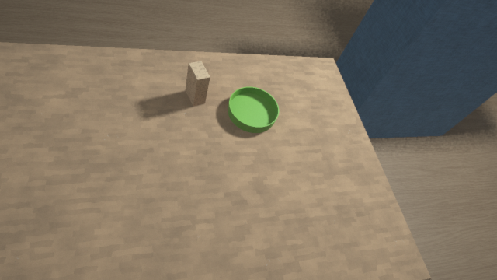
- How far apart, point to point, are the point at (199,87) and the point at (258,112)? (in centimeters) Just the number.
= 15.3
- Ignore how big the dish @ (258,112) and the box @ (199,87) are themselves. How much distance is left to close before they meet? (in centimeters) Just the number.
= 5.1
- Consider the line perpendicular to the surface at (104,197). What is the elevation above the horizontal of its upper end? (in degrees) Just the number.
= 90
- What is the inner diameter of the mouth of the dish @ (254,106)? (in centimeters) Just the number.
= 11.0
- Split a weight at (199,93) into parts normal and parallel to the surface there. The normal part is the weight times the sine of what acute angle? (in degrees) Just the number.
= 0
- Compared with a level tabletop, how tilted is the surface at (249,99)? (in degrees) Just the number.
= 0
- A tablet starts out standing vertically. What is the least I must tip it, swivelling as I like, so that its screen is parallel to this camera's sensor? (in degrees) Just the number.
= 54
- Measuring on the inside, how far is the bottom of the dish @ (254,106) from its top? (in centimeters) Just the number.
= 2.0
